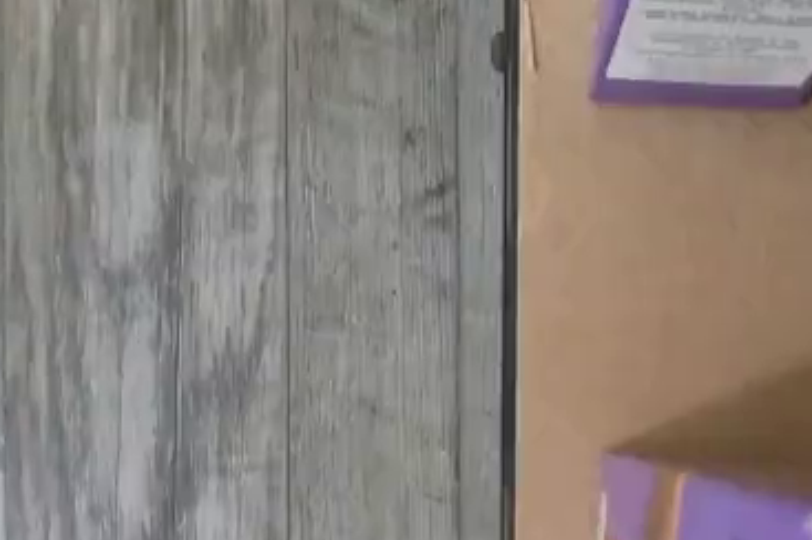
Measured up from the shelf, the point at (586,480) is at 0 millimeters.
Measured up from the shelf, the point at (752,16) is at 68 millimeters.
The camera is 304 millimeters above the shelf.
